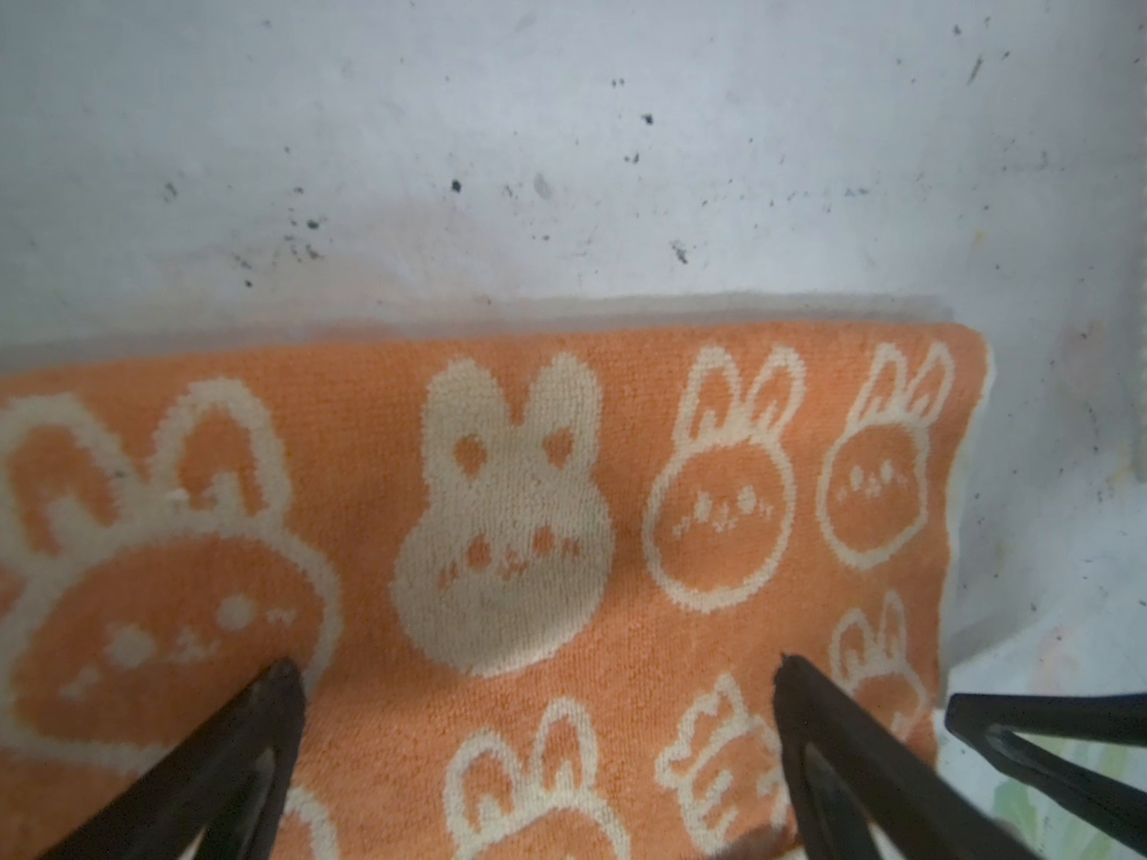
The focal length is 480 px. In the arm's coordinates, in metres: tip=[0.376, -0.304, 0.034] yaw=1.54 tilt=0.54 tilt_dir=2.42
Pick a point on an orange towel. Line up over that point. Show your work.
Orange towel: at (502, 522)
Spot straight below the gripper: (511, 651)
Offset right in the image ≈ -0.003 m
Offset up in the image ≈ 0.028 m
Image right, in the arm's axes = (cos(yaw), sin(yaw)) = (cos(1.54), sin(1.54)) = (0.031, 1.000)
Image up, in the arm's axes = (-sin(yaw), cos(yaw)) = (-1.000, 0.031)
Move = offset right · image right + offset up · image up = -0.003 · (0.031, 1.000) + 0.028 · (-1.000, 0.031) = (-0.028, -0.002) m
New position = tip + move = (0.376, -0.304) + (-0.028, -0.002) = (0.348, -0.306) m
Distance to move = √((-0.028)² + (-0.002)²) = 0.028 m
Lined up already (within 0.02 m)? 0.028 ≥ 0.02, so no
